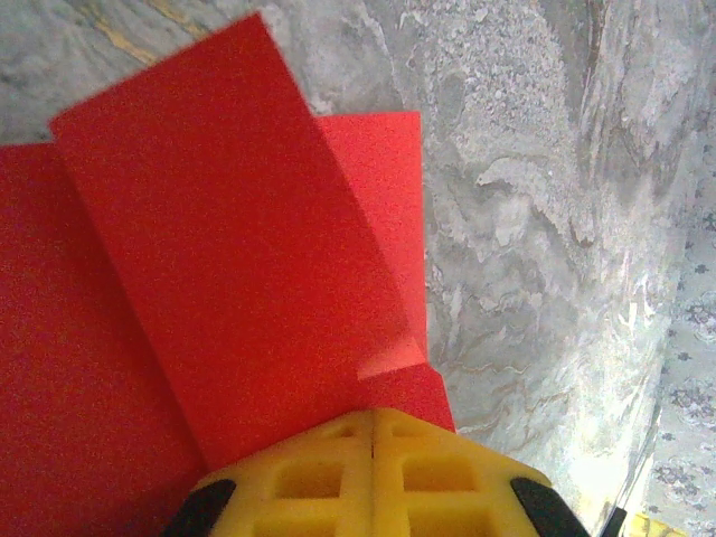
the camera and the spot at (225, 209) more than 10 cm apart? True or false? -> False
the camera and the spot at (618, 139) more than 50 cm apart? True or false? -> False
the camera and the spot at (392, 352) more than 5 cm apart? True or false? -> True
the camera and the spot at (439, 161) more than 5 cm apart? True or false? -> True
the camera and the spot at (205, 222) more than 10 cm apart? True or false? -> False
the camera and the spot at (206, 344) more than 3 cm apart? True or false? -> True
